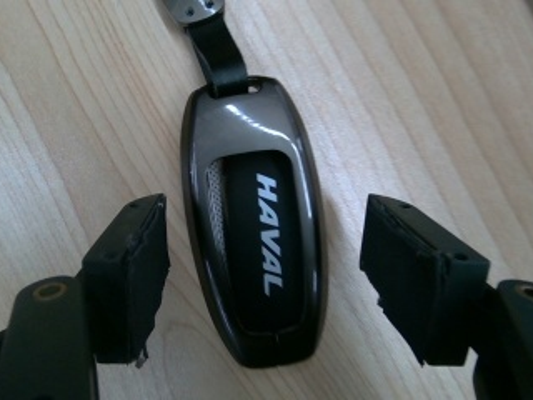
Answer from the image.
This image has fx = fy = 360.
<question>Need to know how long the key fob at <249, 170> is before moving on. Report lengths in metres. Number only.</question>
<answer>0.081</answer>
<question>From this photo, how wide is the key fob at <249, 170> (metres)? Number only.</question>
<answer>0.039</answer>
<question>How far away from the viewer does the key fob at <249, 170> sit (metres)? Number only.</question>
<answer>0.106</answer>
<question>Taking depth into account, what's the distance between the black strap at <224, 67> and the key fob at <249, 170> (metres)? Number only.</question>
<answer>0.032</answer>
